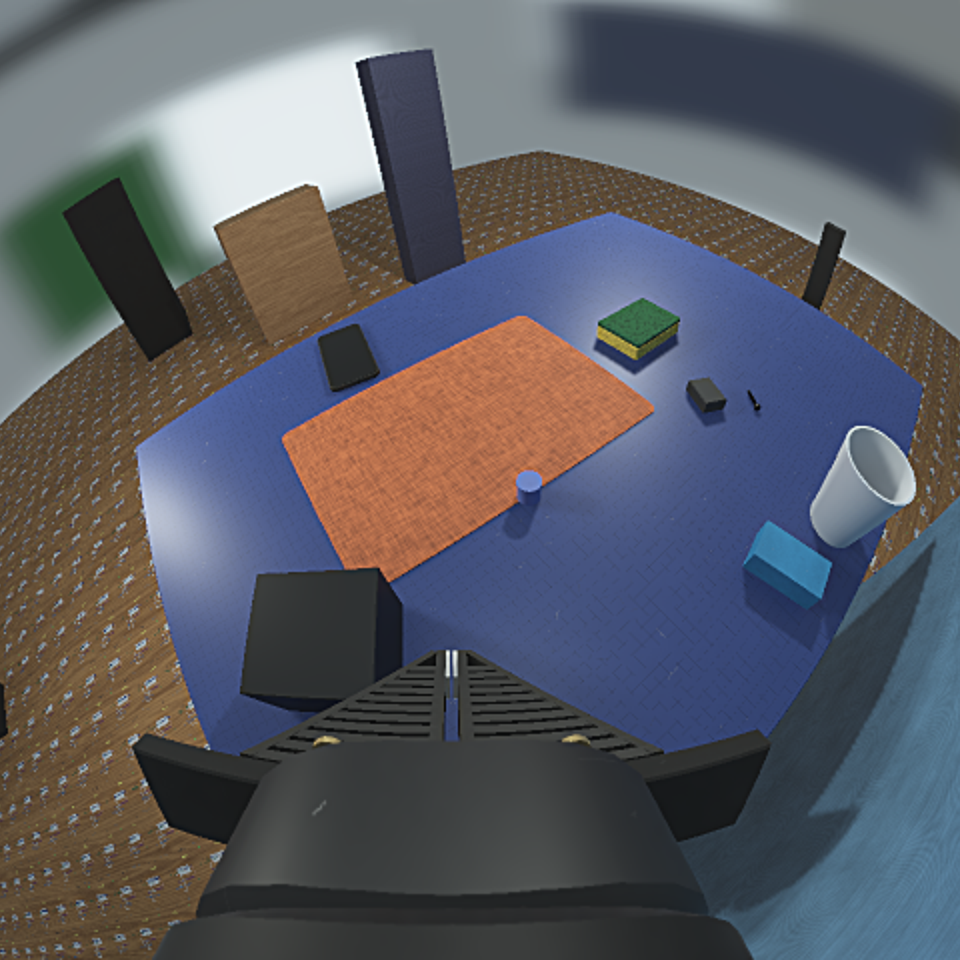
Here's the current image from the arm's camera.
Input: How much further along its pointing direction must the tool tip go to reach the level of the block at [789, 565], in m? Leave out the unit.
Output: 0.181
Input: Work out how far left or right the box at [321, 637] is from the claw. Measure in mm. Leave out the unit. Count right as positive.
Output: -87
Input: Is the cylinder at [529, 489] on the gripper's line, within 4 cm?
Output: no
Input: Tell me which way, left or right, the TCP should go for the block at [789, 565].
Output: right
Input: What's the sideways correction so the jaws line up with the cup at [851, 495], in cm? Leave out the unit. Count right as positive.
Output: +35.3
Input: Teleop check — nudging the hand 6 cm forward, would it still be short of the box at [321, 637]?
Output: yes
